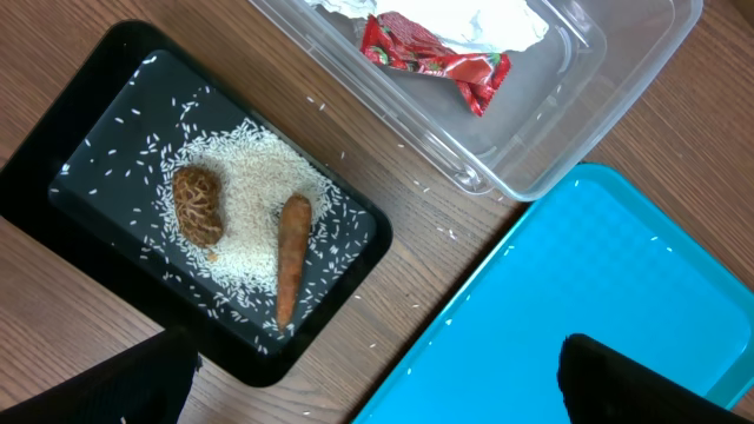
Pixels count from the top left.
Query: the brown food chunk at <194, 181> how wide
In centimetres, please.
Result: 3 cm
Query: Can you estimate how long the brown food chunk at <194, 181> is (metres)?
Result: 0.07 m
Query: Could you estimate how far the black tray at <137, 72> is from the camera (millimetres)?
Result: 317 mm
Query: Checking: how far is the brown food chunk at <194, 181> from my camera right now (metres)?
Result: 0.31 m
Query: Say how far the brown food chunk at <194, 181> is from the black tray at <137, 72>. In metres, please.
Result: 0.11 m
